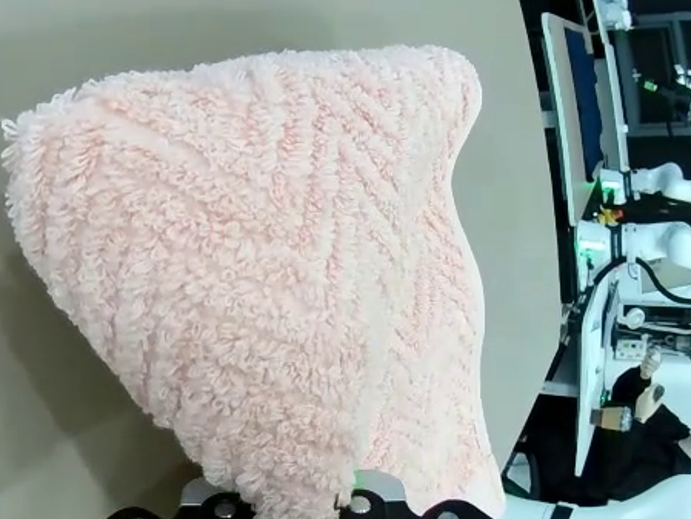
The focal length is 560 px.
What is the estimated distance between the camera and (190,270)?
10.3 cm

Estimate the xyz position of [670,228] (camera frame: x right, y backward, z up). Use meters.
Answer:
(0.994, -1.510, 0.105)

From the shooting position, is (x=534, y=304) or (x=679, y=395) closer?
(x=534, y=304)

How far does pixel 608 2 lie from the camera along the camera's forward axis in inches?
125.62

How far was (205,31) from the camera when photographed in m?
0.192

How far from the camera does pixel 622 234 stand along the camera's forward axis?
5.188 feet

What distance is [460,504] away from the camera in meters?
0.106

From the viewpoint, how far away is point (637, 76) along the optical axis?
3.384 m

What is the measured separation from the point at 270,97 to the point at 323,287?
4.4cm

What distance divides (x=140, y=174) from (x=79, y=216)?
1.4 centimetres

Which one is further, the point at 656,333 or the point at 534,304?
the point at 656,333

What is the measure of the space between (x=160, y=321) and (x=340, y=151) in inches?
2.27

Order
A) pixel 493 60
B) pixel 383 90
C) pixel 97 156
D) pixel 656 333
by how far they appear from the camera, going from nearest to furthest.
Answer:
pixel 97 156, pixel 383 90, pixel 493 60, pixel 656 333

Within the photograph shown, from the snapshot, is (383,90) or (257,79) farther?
(383,90)

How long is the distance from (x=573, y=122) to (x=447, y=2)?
4.135 feet

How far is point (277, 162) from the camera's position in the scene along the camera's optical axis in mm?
118

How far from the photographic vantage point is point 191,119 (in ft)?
0.354

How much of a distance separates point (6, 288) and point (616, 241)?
5.666 ft

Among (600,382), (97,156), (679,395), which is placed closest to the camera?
(97,156)

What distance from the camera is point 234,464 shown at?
10.3 cm

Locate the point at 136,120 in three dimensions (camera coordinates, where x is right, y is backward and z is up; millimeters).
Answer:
(-40, -100, 27)

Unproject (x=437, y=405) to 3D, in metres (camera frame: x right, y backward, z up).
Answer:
(0.031, -0.176, -0.047)
